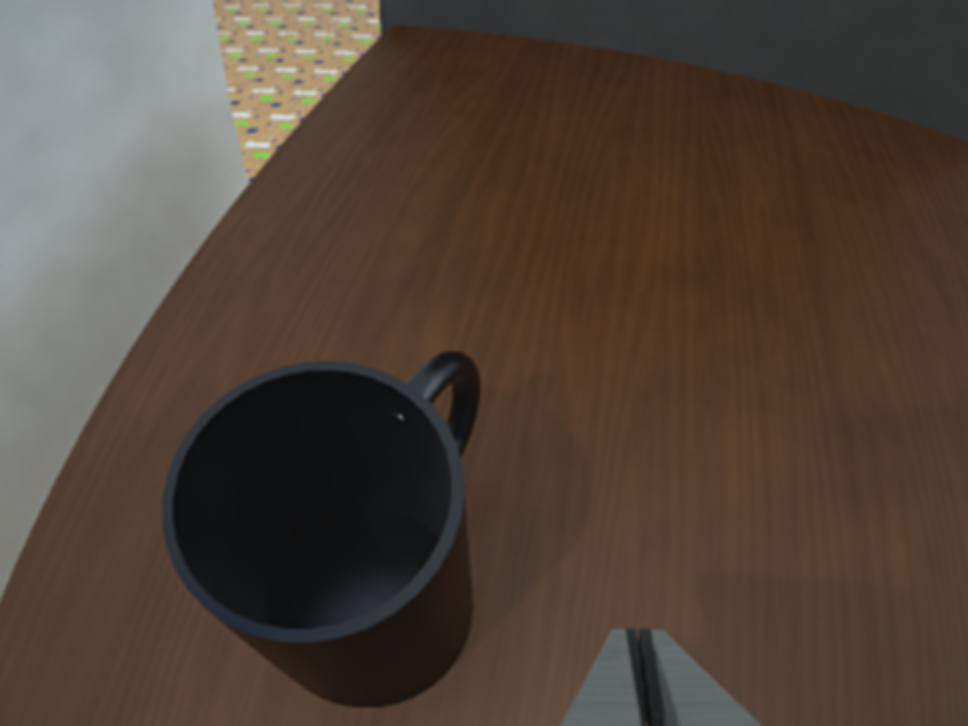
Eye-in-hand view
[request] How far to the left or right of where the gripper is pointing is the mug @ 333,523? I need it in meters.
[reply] 0.106 left
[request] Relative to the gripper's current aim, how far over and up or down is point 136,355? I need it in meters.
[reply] 0.229 left; 0.061 up
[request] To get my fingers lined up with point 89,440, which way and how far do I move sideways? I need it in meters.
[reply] 0.233 left
